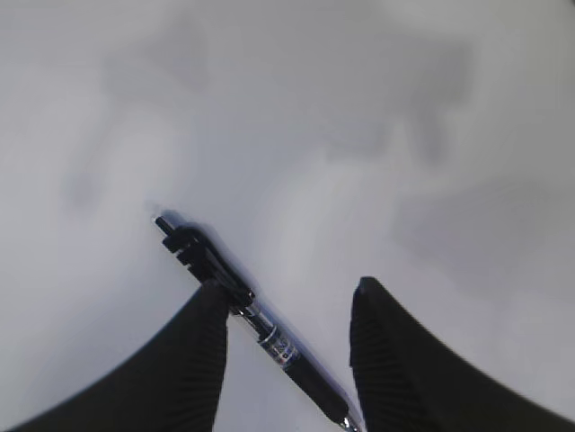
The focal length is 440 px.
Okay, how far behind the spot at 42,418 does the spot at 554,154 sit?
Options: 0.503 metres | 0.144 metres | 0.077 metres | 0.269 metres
0.144 metres
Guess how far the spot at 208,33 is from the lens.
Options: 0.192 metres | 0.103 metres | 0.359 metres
0.192 metres
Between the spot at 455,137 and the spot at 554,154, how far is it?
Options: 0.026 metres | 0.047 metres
0.047 metres
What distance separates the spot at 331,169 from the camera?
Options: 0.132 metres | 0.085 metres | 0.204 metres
0.204 metres
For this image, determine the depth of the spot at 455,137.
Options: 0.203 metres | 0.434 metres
0.203 metres
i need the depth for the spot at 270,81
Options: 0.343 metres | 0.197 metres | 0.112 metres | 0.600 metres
0.197 metres
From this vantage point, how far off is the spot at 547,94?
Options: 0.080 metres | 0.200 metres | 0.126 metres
0.200 metres
